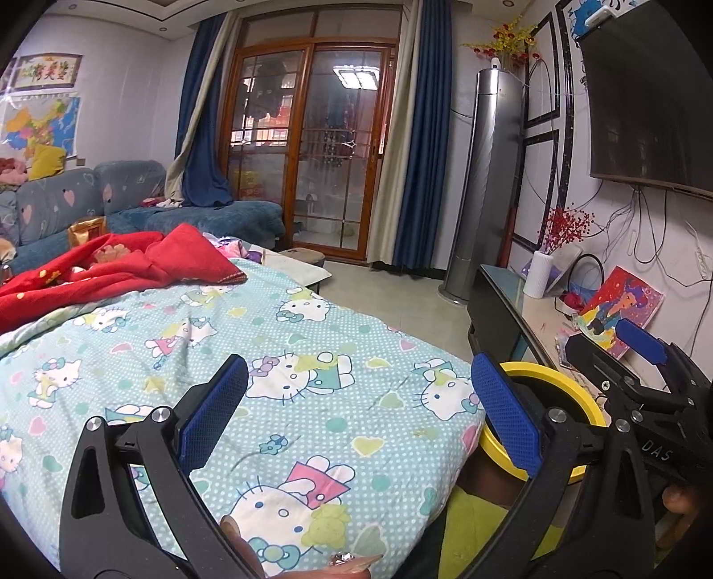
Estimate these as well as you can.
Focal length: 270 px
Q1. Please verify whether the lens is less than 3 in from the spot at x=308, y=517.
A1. No.

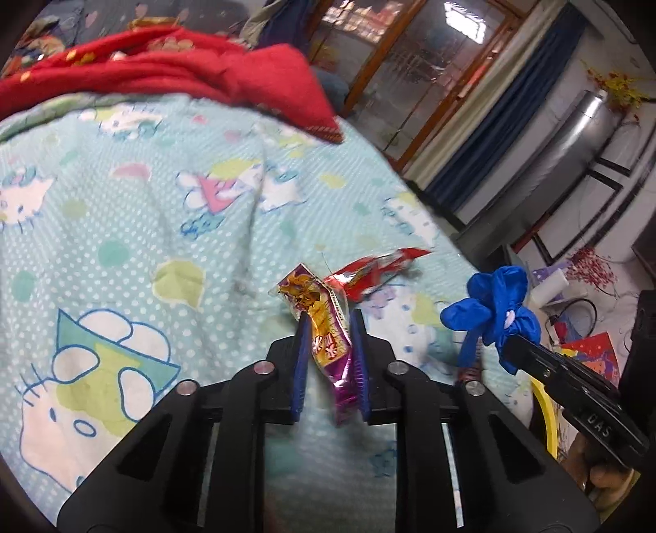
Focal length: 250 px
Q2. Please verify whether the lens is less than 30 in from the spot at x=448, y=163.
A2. No.

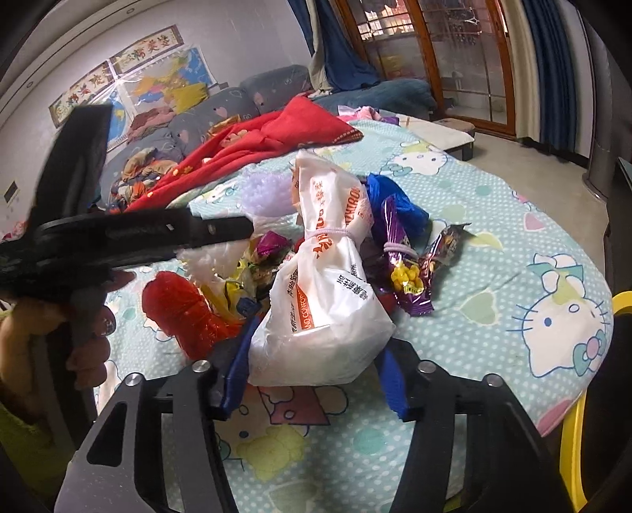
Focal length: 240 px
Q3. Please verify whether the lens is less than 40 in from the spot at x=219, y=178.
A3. Yes.

